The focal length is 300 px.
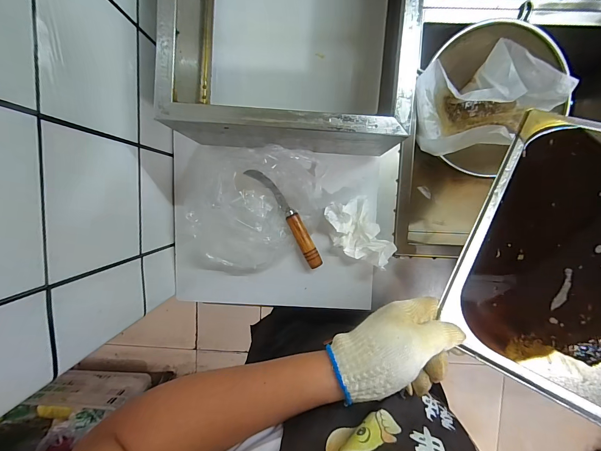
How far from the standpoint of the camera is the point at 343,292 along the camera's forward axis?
0.536 metres

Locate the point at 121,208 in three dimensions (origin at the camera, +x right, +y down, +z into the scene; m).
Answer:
(-0.240, -0.022, 0.404)

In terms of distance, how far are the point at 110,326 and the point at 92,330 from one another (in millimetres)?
31

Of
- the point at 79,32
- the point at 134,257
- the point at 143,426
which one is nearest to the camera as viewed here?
the point at 143,426

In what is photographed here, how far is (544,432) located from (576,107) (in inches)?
76.79

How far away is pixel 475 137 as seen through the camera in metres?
0.511

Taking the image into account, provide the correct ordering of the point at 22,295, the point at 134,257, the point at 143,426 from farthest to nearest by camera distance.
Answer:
the point at 134,257, the point at 143,426, the point at 22,295

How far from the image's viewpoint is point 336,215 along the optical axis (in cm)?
49.2

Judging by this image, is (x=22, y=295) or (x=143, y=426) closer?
(x=22, y=295)

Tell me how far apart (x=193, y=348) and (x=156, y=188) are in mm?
1664

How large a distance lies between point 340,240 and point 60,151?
0.379m

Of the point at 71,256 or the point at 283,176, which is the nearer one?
the point at 71,256

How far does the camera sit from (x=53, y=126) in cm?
29.4

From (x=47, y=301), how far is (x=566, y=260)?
24.19 inches

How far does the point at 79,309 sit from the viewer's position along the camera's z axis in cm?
32.7

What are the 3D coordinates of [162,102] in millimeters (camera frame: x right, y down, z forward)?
(-161, -143, 351)

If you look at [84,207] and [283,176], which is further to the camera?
[283,176]

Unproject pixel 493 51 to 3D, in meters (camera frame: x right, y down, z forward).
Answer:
(0.342, -0.308, 0.534)

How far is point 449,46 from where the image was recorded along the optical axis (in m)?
0.517

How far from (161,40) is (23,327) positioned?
1.060 ft

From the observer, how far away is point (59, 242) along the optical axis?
0.997ft

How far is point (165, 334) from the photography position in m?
2.013

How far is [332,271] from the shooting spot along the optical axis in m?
0.526
